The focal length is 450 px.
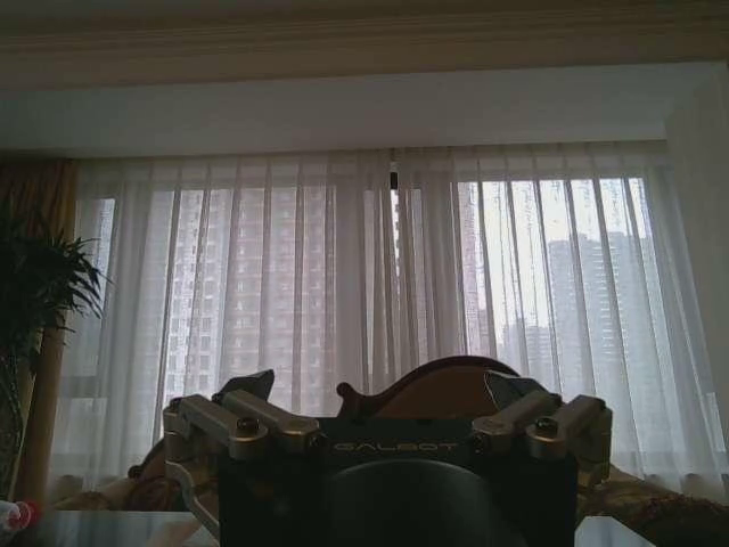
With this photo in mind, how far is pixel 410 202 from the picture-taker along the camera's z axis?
8.946ft

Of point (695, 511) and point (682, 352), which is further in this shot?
point (682, 352)

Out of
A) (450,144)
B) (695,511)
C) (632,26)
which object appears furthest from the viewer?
(450,144)

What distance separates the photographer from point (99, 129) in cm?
234.5

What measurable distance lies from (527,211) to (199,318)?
6.709 ft

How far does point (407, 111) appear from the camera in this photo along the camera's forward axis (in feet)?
7.23

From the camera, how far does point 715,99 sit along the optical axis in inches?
73.04

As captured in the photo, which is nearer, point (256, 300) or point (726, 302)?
point (726, 302)

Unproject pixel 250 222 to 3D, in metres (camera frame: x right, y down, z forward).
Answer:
(-0.661, -0.329, 2.714)

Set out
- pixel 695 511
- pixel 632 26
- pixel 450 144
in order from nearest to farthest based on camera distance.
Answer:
1. pixel 695 511
2. pixel 632 26
3. pixel 450 144

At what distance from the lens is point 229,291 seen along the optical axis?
262.4 centimetres

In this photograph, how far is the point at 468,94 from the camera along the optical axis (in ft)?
6.73

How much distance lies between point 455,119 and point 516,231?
0.79 m

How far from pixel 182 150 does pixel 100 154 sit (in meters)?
0.50

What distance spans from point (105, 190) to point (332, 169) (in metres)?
1.46

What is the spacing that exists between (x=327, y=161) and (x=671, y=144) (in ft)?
6.01

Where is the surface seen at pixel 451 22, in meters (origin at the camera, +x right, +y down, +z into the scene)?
(0.393, -1.077, 1.869)

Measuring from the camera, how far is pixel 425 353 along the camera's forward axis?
2.50 m

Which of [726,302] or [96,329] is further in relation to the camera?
[96,329]

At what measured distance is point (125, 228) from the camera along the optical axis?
2767 mm

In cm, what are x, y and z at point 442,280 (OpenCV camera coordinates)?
(48.9, 2.4, 260.3)

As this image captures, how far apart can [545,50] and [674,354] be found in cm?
177.4

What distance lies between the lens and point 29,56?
1986 mm
